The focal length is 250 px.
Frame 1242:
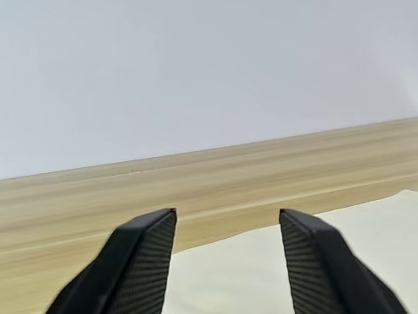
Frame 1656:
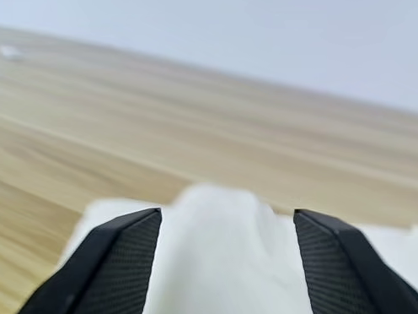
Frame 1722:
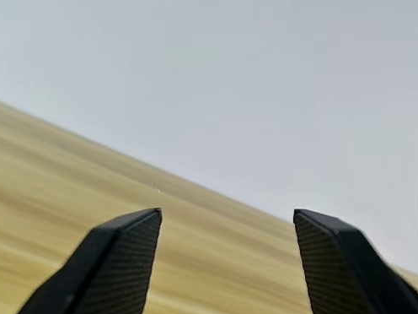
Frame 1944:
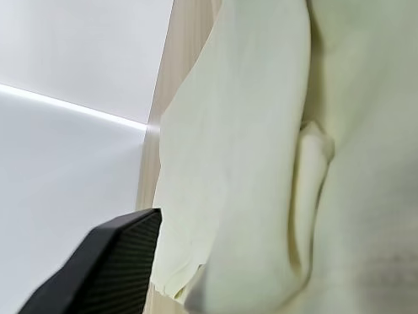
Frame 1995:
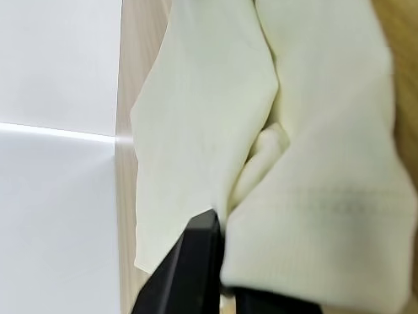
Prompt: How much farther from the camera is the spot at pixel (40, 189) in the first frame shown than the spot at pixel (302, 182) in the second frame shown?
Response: 222 millimetres

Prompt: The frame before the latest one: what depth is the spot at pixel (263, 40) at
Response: 137 millimetres

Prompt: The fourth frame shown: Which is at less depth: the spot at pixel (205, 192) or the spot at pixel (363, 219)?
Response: the spot at pixel (363, 219)

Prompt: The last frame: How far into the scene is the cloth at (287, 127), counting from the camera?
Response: 100 millimetres

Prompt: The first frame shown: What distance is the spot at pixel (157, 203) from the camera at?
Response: 352 millimetres

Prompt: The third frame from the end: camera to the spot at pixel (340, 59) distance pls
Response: 509 millimetres

